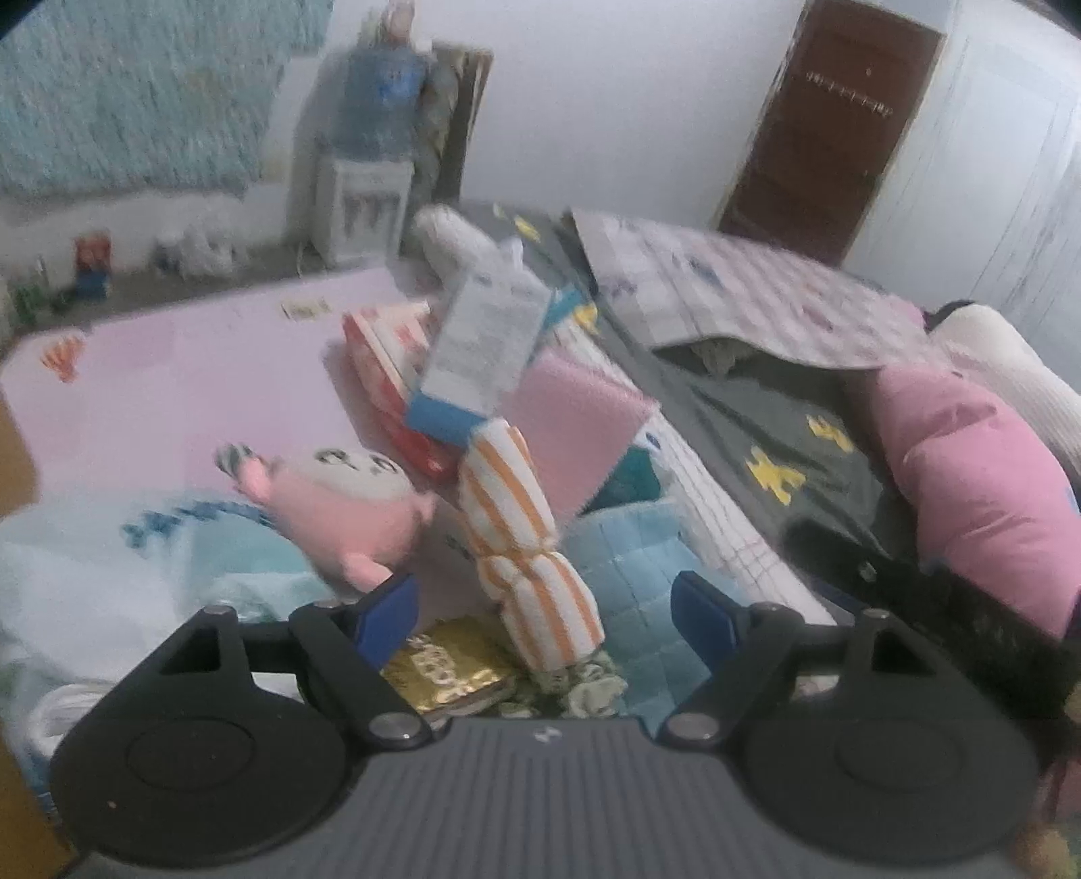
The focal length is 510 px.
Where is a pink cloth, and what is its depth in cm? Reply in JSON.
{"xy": [580, 422], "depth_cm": 31.1}
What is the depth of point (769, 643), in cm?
8.4
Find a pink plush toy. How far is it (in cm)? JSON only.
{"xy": [350, 508], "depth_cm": 26.4}
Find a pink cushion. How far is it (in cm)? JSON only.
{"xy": [988, 492], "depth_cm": 33.0}
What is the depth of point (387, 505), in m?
0.28
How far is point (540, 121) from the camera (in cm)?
165.8
